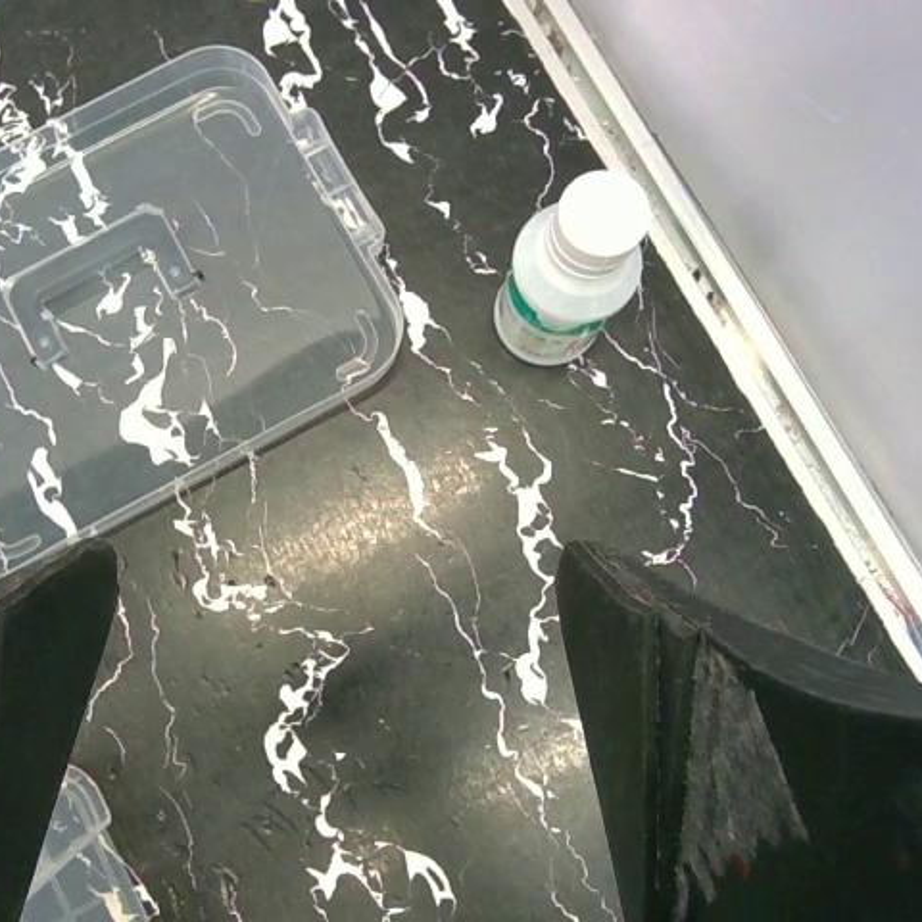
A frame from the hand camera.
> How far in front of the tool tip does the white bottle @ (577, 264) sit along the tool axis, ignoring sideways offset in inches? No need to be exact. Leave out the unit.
5
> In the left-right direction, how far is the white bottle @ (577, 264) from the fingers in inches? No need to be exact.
right: 3
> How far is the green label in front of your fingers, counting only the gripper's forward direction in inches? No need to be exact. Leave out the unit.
6
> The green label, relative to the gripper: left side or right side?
right
